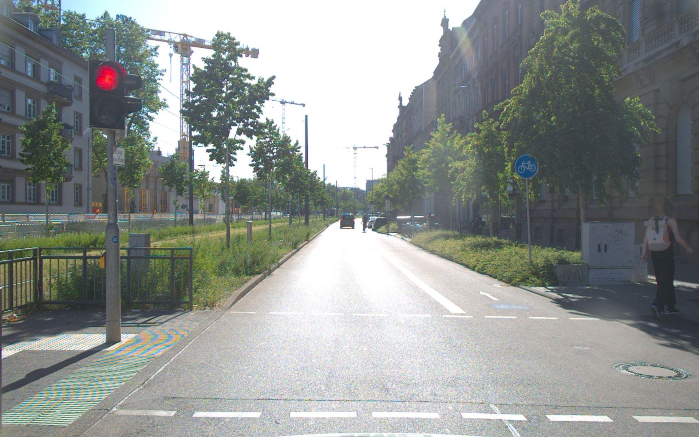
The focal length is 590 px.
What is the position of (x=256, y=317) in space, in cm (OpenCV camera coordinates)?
(-150, 147, 890)

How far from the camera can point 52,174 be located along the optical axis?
26008 mm

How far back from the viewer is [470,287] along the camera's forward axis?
1354cm

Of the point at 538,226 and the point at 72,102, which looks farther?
the point at 72,102

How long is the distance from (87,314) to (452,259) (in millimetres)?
16135

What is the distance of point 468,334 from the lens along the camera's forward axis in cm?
791

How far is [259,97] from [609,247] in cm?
1006

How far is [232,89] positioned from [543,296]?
31.6 ft

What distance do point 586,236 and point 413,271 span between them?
4973mm

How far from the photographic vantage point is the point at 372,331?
7.88m

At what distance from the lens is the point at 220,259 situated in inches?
584

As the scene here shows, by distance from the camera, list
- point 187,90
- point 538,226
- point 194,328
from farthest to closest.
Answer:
point 538,226, point 187,90, point 194,328

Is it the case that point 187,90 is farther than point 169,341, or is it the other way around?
point 187,90

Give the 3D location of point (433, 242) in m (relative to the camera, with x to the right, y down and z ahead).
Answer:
(3.84, 1.29, 28.94)

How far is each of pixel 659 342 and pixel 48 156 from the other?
25.4m

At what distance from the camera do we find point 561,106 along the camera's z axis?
14971mm

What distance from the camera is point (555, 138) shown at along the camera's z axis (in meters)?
15.4

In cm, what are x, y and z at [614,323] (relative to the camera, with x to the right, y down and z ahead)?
(402, 159, 910)

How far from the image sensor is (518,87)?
57.0 feet

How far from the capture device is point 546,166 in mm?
16786

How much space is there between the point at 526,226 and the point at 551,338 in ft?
90.1

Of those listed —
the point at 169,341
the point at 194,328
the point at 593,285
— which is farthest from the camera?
the point at 593,285
